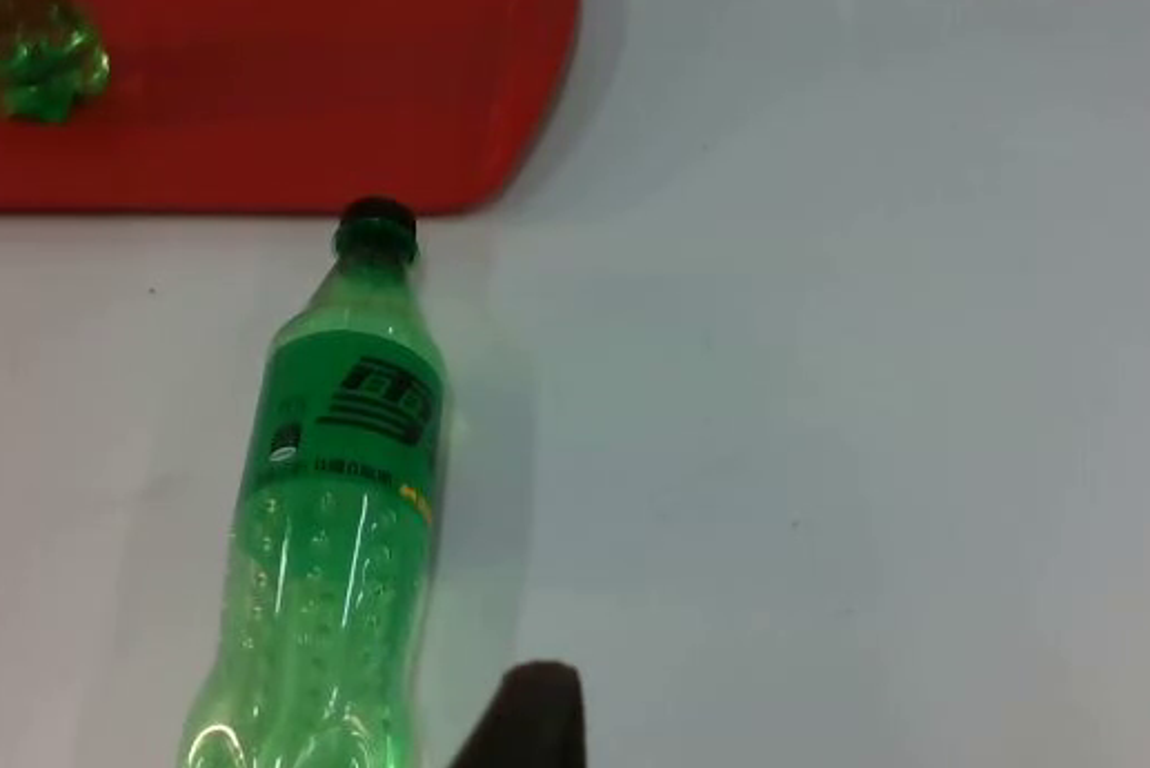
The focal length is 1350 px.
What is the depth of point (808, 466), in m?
0.485
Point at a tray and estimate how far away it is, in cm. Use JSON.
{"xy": [330, 34], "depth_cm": 64.8}
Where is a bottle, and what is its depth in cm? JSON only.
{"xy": [296, 729], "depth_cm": 37.9}
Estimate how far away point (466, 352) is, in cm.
52.4
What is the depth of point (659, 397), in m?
0.507
